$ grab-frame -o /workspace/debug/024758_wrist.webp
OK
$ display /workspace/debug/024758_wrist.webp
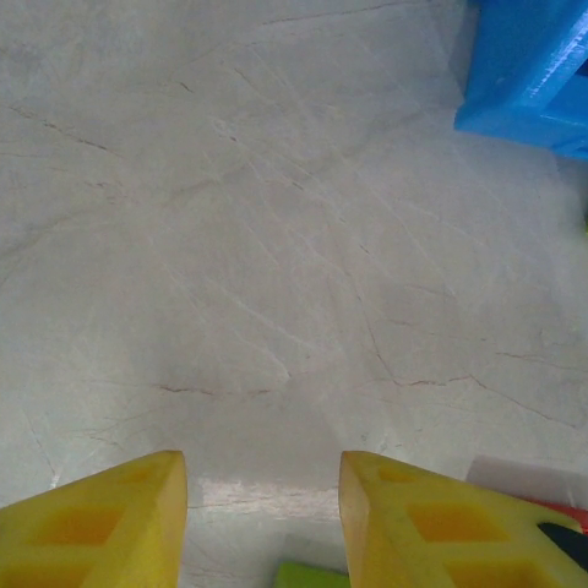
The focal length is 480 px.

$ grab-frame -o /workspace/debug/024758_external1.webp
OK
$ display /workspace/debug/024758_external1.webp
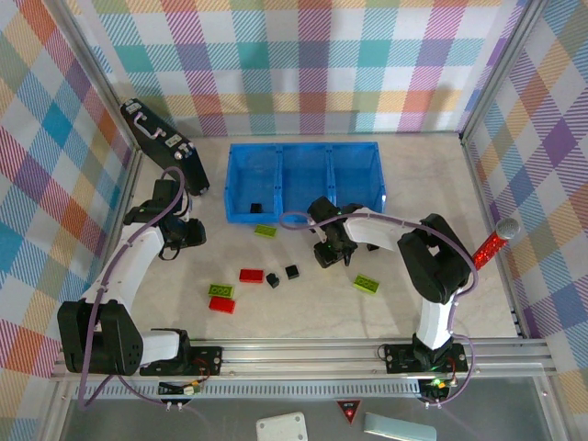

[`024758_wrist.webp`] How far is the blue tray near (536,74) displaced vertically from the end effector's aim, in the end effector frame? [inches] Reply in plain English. For the arm to point straight at the blue tray near (536,74), its up/down shift in the gripper's own frame is 2.7 inches up.
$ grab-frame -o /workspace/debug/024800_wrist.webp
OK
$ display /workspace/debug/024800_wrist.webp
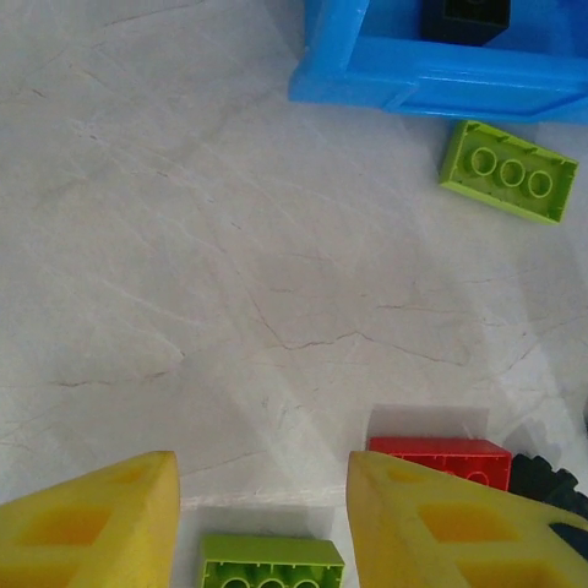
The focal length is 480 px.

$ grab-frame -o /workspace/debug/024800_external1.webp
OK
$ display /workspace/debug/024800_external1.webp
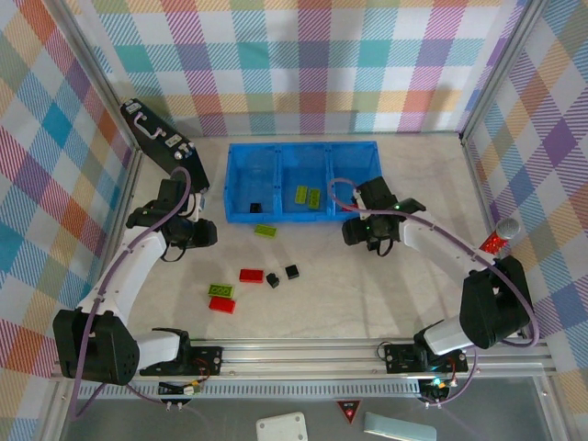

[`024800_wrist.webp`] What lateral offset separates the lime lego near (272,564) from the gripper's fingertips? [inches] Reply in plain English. Measured sideways from the fingers, the position of the lime lego near (272,564) is 0.2 inches to the right.
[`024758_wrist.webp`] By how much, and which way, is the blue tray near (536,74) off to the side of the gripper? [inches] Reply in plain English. The horizontal offset in the image from the tool tip to the blue tray near (536,74) is 3.1 inches to the right.
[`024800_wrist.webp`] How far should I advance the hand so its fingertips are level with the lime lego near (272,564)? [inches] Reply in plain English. For the fingertips to be even with the lime lego near (272,564), the arm must advance 2.6 inches.
